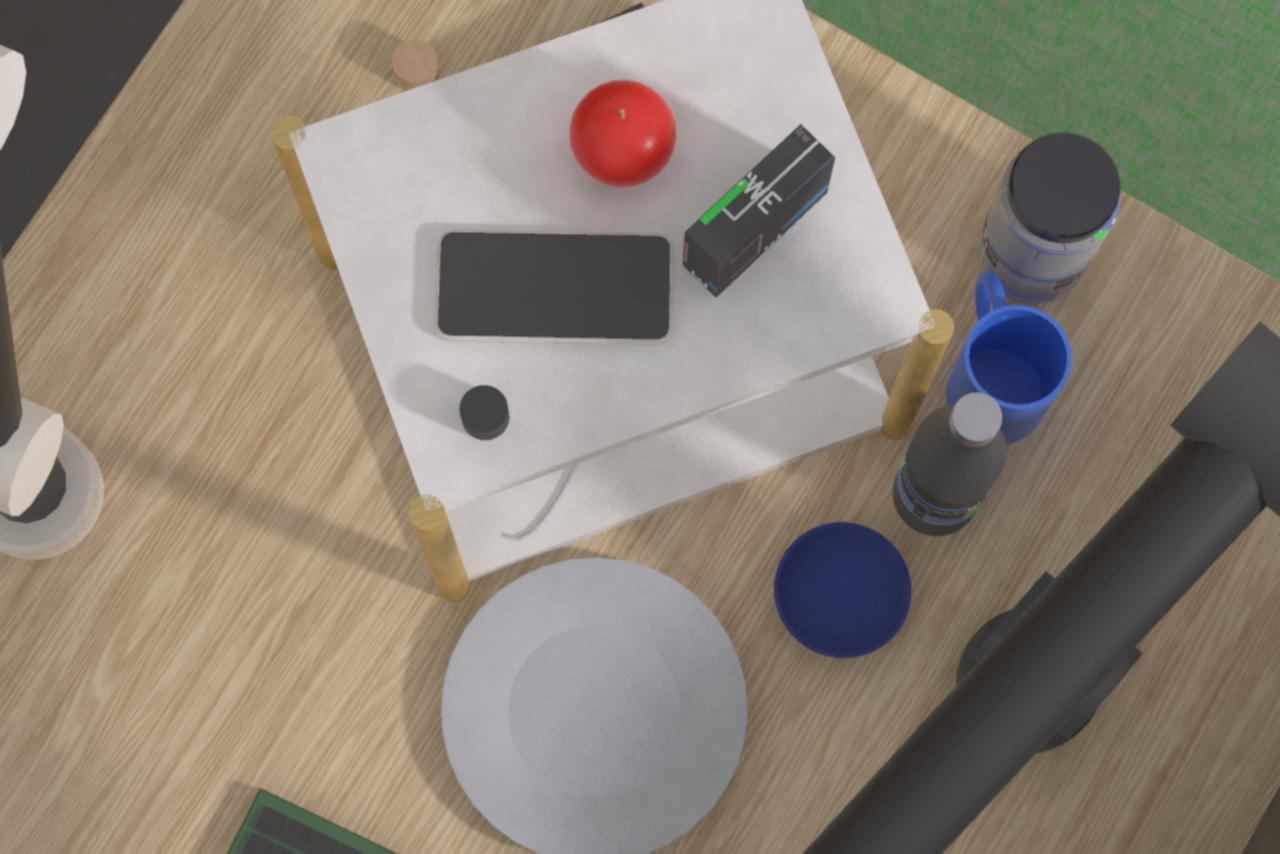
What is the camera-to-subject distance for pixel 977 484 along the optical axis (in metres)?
1.74

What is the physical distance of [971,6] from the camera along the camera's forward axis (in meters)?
2.50

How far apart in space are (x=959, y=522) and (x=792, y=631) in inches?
5.25

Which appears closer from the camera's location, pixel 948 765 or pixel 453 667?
pixel 948 765

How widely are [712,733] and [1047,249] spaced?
389 mm

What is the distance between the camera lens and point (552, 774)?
1845mm

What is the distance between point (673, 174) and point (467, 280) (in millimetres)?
141

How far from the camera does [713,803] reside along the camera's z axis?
71.94 inches

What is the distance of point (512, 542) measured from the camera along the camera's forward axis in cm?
186.7

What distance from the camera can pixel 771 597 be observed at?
187.7cm

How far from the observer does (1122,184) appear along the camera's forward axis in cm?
266.9

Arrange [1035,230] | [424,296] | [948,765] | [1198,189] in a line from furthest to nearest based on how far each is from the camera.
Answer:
1. [1198,189]
2. [1035,230]
3. [424,296]
4. [948,765]

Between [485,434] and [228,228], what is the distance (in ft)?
1.31

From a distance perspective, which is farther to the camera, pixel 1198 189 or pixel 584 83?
pixel 1198 189

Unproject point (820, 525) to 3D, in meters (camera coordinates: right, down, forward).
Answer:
(0.122, 0.067, 1.868)

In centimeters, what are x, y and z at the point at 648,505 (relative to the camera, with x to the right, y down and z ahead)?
(0.6, 5.3, 187.3)

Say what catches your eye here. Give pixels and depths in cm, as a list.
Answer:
- plate (594, 709): 185.5 cm

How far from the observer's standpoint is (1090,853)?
72.39 inches
